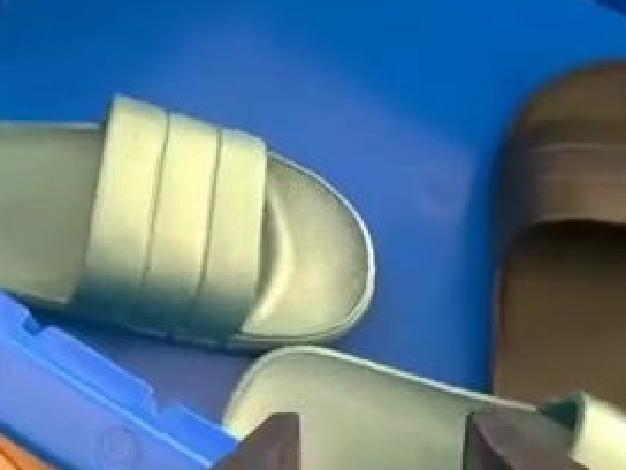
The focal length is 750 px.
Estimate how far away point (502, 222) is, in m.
0.381
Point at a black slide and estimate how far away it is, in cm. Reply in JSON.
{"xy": [608, 222], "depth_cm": 34.9}
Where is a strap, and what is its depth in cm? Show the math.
Pixel: (173, 259)
Edge pixels: (158, 333), (197, 120)
Size in the image = √((197 - 158)² + (333 - 120)²) = 217 px
Real size ≈ 9.8 cm
Distance = focal length · real size / size in the image = 750 · 9.8 / 217 = 33.9 cm
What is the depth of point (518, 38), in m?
0.460
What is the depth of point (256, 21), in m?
0.434
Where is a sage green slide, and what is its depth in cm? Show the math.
Pixel: (136, 220)
Edge pixels: (63, 310), (126, 101)
Size in the image = √((126 - 63)² + (310 - 101)²) = 218 px
Real size ≈ 9.6 cm
Distance = focal length · real size / size in the image = 750 · 9.6 / 218 = 33.0 cm
